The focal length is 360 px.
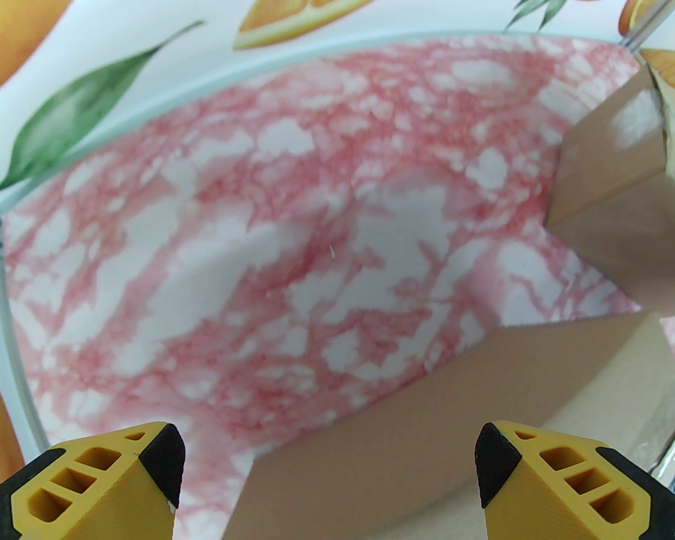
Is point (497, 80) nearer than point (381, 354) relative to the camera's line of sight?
No

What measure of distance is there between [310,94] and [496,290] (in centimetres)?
24.3

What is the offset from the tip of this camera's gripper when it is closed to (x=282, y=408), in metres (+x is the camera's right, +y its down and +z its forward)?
(-0.029, 0.057, 0.162)

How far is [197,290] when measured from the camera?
26.5cm

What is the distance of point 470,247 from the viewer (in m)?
0.284

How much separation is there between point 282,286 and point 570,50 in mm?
549

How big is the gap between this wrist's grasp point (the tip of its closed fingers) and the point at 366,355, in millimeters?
177

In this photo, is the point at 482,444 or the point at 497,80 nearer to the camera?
the point at 482,444

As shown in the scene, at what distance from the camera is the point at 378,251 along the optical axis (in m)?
0.279

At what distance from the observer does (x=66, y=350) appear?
0.247 metres

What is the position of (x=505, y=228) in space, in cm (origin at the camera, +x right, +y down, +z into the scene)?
(16.0, -3.9, 29.0)

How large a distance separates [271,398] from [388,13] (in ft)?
1.301

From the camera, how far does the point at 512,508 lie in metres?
0.064

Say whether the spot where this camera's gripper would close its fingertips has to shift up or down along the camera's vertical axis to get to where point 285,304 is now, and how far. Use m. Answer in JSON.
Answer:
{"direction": "up", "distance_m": 0.021}

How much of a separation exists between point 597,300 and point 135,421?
1.483 feet

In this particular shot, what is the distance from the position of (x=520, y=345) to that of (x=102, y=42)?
1.345 feet

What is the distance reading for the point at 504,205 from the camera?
0.294 m

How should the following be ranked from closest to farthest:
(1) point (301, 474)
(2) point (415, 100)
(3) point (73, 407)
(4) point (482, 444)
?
(4) point (482, 444) < (1) point (301, 474) < (3) point (73, 407) < (2) point (415, 100)

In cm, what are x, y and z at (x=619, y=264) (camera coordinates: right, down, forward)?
(28.5, -0.7, 25.3)

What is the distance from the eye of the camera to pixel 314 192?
28.4 centimetres

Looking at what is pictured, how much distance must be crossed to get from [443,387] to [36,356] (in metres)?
0.362

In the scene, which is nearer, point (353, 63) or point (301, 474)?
point (301, 474)

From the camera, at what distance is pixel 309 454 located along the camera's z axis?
215 mm

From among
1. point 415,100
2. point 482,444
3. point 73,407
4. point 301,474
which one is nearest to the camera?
point 482,444

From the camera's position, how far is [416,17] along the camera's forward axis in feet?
1.045

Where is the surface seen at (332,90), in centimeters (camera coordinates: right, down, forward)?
(0.4, -17.0, 30.4)

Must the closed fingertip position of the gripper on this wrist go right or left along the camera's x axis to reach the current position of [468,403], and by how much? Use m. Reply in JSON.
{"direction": "right", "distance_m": 0.085}
